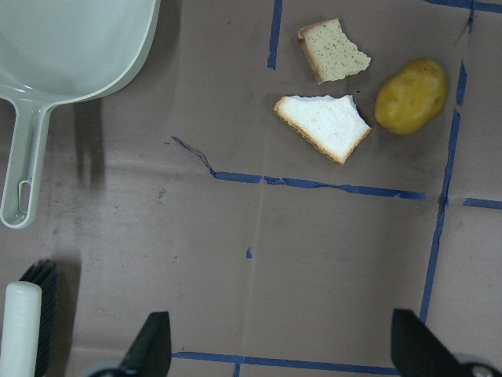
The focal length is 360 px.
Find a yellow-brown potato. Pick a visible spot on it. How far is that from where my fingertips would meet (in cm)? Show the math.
Where the fingertips would meet: at (279, 320), depth ≈ 16.0 cm
Yellow-brown potato: at (411, 95), depth ≈ 40.3 cm
Forward = object depth - fingertip depth = 40.3 - 16.0 = 24.3 cm
Right of the fingertips ≈ 16.3 cm
Down from the fingertips ≈ -16.0 cm
Straight-line distance = sqrt(forward^2 + right^2 + down^2) = sqrt(24.3^2 + 16.3^2 + (-16.0)^2) = 33.3 cm
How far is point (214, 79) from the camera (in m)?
0.438
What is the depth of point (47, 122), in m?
0.375
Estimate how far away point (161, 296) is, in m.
0.466
